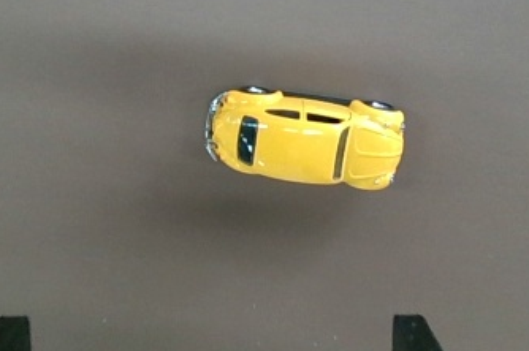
- Before I pick it up, is the yellow beetle car wider than 120 millimetres? Answer yes or no.
- No
- length the yellow beetle car please
A rough figure will do. Spell it out.
- One hundred eight millimetres
